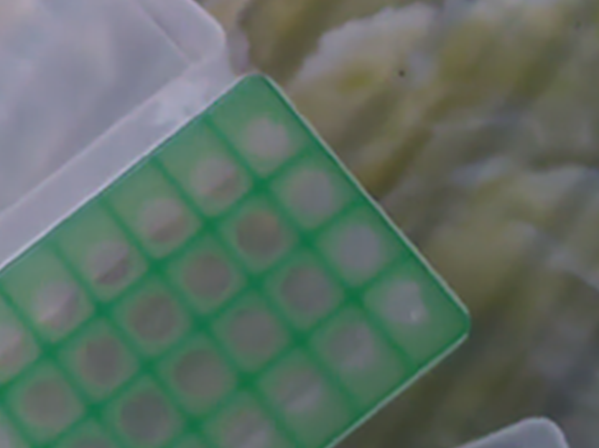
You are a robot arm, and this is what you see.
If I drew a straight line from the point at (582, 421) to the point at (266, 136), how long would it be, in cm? Roughly 21.7cm.
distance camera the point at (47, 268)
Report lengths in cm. Roughly 28.2cm.
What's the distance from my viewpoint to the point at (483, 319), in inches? Roughly 17.4in.
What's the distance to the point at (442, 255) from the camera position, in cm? Roughly 43.9cm.
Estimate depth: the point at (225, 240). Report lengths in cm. Roughly 28.7cm.
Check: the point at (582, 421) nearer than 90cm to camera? Yes.
